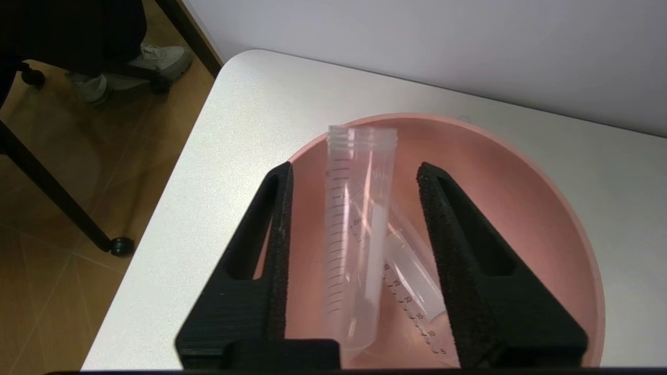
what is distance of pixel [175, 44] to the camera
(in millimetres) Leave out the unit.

1247

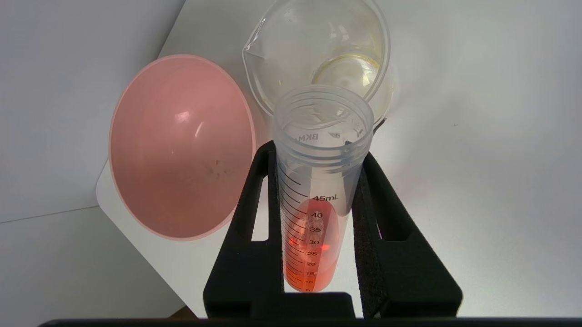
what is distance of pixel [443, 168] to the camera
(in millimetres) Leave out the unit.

234

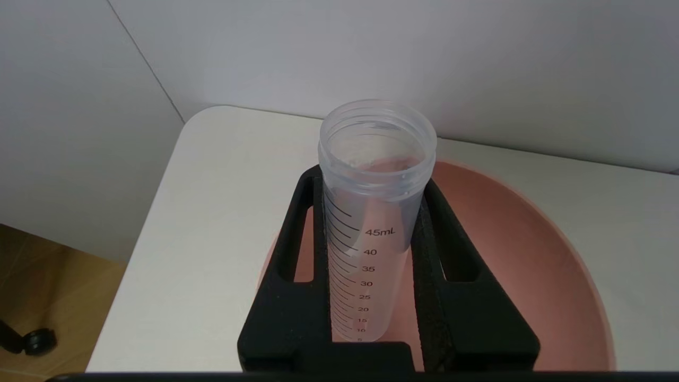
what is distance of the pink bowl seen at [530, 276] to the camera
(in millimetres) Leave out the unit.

175

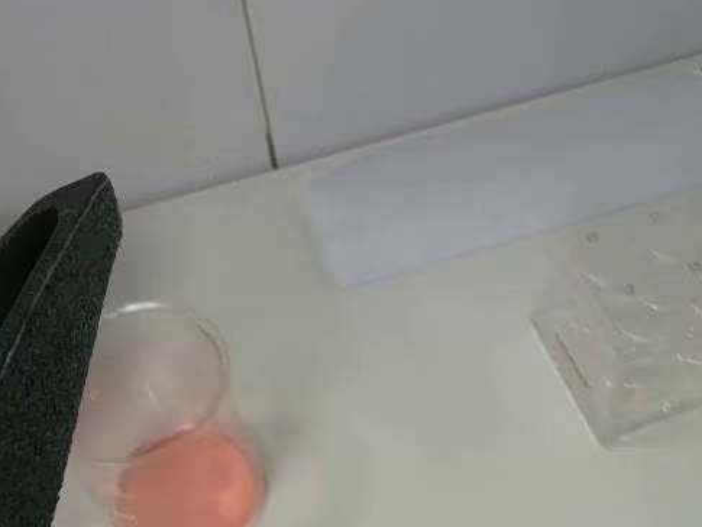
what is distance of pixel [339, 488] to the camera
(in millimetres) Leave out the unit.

472

